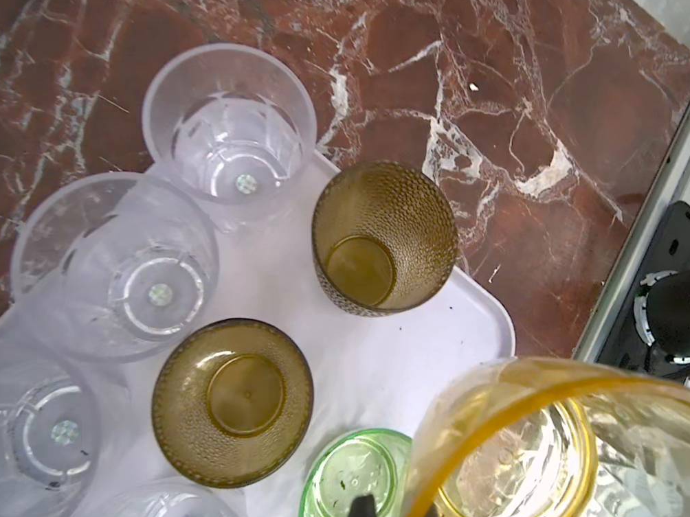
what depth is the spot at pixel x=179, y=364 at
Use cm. 24.0cm.
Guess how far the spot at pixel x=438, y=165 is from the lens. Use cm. 36.2cm.
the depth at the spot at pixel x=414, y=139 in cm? 36.5cm.
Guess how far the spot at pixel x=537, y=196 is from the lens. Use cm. 36.8cm.
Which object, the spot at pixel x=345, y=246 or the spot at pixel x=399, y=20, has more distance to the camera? The spot at pixel x=399, y=20.
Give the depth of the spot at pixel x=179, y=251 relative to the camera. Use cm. 32.2cm.
